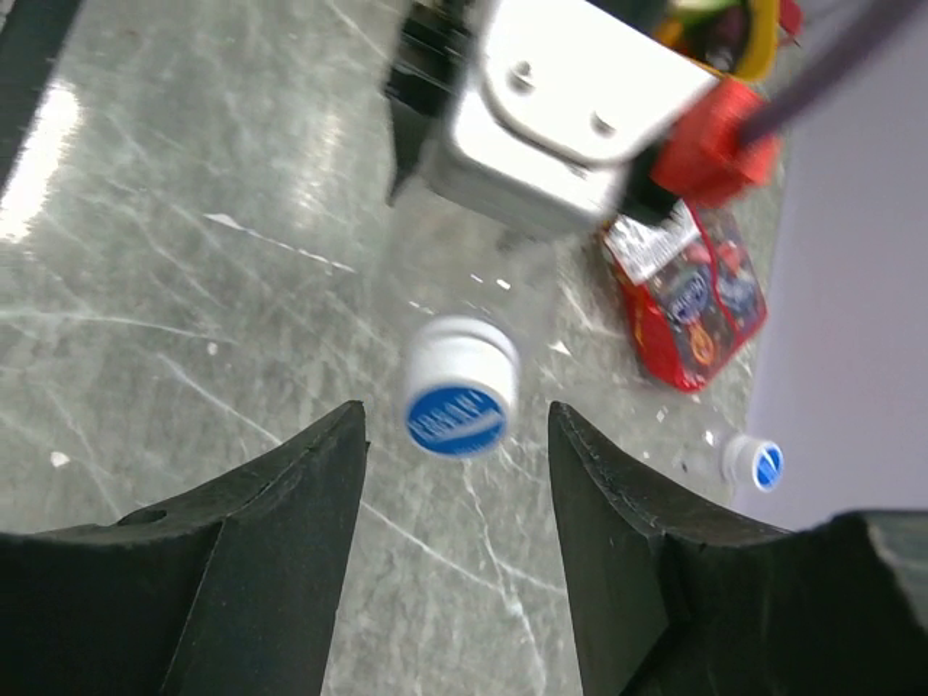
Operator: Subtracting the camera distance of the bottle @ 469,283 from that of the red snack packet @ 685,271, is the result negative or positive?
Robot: positive
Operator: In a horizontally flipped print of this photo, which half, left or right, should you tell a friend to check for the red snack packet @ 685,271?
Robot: left
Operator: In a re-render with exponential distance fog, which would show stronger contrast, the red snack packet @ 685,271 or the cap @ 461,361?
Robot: the cap
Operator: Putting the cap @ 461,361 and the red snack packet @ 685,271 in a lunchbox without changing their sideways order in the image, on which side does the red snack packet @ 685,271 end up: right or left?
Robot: right
